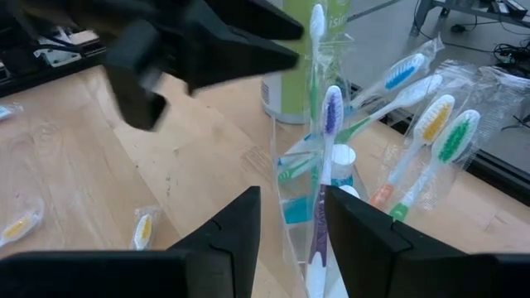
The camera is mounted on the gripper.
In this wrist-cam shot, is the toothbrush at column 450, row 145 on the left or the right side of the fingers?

My answer: right.

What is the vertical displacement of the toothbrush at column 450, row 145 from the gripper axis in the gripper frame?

Move 0.8 cm up.

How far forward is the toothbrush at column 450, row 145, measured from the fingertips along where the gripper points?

3.7 cm from the fingertips.

